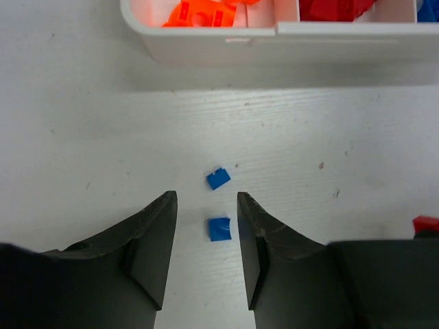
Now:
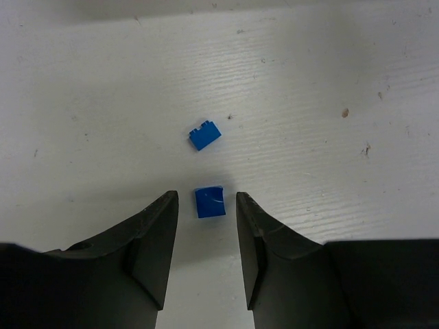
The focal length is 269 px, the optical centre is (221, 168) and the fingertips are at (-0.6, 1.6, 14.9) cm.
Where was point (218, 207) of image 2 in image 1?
[225, 233]
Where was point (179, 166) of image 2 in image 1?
[197, 200]
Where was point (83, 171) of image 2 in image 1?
[123, 201]
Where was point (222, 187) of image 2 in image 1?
[229, 218]
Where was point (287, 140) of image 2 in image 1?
[278, 184]
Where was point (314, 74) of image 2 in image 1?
[299, 136]
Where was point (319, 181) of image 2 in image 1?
[302, 217]
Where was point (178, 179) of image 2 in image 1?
[196, 211]
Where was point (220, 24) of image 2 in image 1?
[233, 98]
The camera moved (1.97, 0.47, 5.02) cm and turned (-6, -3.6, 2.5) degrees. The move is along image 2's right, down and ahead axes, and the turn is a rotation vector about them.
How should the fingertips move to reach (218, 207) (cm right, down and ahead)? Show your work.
Match in image 1: (225, 233)
Lens distortion: small
With the camera's turn undone = (225, 233) rotated by (6, 3.6, -2.5) degrees = (244, 203)
Disparity in x = 244 - 218 = 26 px
Pixels from centre = 244 - 221 = 23 px
Depth = (focal length * move right - pixels from centre * move ahead) / disparity = (269 * 1.97 - 23 * 5.02) / 26 = (529.93 - 115.46) / 26 = 414.47 / 26 = 15.9 cm
Right of the camera = (x - centre x) * depth / focal length = (218 - 221) * 15.9 / 269 = -0.2 cm
Down from the camera = (y - centre y) * depth / focal length = (207 - 168) * 15.9 / 269 = 2.3 cm
From the fingertips = (right, down, depth) - fingertips = (-0.2, 2.3, 15.9) - (-0.6, 1.6, 14.9) = (0.4, 0.7, 1.0) cm
Would closing now pinch that exact spot? maybe
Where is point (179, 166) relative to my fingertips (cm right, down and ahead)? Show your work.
Match in image 1: (197, 200)
Lens distortion: small
With the camera's turn undone = (197, 200) rotated by (6, 3.6, -2.5) degrees = (215, 172)
Disparity in x = 215 - 179 = 36 px
Pixels from centre = 215 - 221 = -6 px
Depth = (focal length * move right - pixels from centre * move ahead) / disparity = (269 * 1.97 - (-6) * 5.02) / 36 = (529.93 - (-30.12)) / 36 = 560.05 / 36 = 15.6 cm
Right of the camera = (x - centre x) * depth / focal length = (179 - 221) * 15.6 / 269 = -2.4 cm
Down from the camera = (y - centre y) * depth / focal length = (166 - 168) * 15.6 / 269 = -0.1 cm
From the fingertips = (right, down, depth) - fingertips = (-2.4, -0.1, 15.6) - (-0.6, 1.6, 14.9) = (-1.8, -1.7, 0.7) cm
Would closing now pinch that exact spot? no
